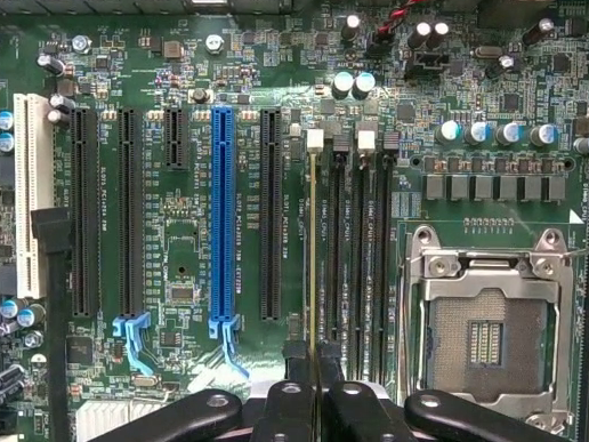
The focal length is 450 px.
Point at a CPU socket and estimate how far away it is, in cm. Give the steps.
Location: (485, 313)
Opposite edges: (400, 326), (571, 331)
Size in pixels = √((571 − 400)² + (331 − 326)²) = 171 px
Real size ≈ 7.6 cm
Depth = focal length × real size / size in pixels = 450 × 7.6 / 171 = 20.0 cm
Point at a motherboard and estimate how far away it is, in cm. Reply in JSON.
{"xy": [269, 182], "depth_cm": 19.6}
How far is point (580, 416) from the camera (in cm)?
20.1
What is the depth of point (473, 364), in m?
0.20
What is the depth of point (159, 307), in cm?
20.3
